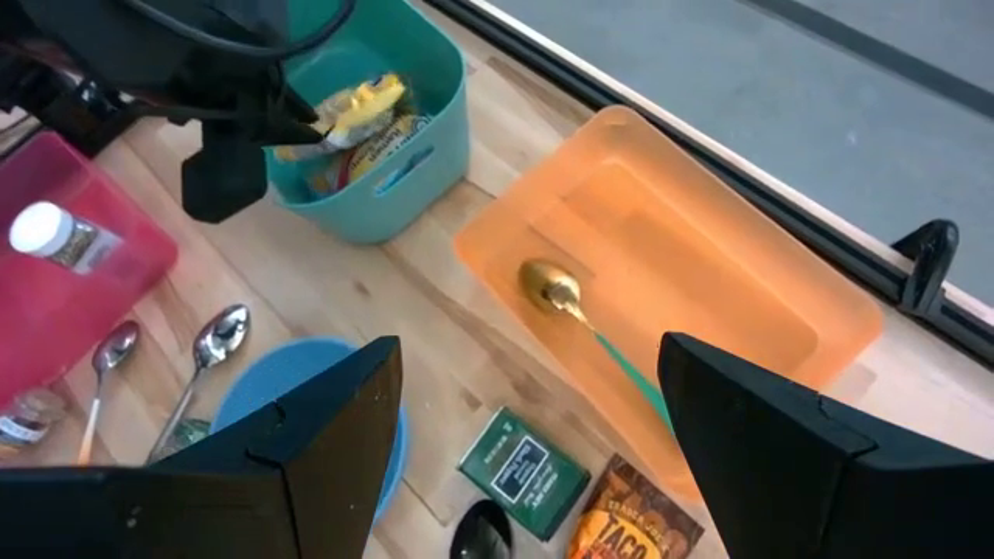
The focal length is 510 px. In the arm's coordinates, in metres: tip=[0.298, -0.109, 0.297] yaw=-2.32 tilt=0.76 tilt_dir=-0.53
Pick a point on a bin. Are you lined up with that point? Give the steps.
Bin: pixel (390, 173)
Where the gripper would land if lowered straight down: (590, 444)
Error right in the picture ≈ -0.132 m
Error up in the picture ≈ 0.190 m
Picture right, in the arm's axes = (cos(yaw), sin(yaw)) = (cos(-2.32), sin(-2.32)) = (-0.681, -0.732)
Picture up, in the arm's axes = (-sin(yaw), cos(yaw)) = (0.732, -0.681)
Move = error right * picture right + error up * picture up = -0.132 * (-0.681, -0.732) + 0.190 * (0.732, -0.681) = (0.229, -0.033) m
Goal = tip + move = (0.298, -0.109) + (0.229, -0.033) = (0.527, -0.142) m
Length of the move = sqrt(0.229^2 + (-0.033)^2) = 0.231 m
Lined up (within 0.02 m)? 0.231 >= 0.02, so no
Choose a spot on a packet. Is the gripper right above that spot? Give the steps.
Packet: pixel (361, 109)
Where the gripper would land if lowered straight down: (590, 444)
Error right in the picture ≈ -0.169 m
Error up in the picture ≈ 0.264 m
Picture right, in the arm's axes = (cos(yaw), sin(yaw)) = (cos(-2.32), sin(-2.32)) = (-0.681, -0.732)
Picture up, in the arm's axes = (-sin(yaw), cos(yaw)) = (0.732, -0.681)
Move = error right * picture right + error up * picture up = -0.169 * (-0.681, -0.732) + 0.264 * (0.732, -0.681) = (0.308, -0.056) m
Goal = tip + move = (0.298, -0.109) + (0.308, -0.056) = (0.606, -0.165) m
Length of the move = sqrt(0.308^2 + (-0.056)^2) = 0.313 m
Lined up (within 0.02 m)? 0.313 >= 0.02, so no
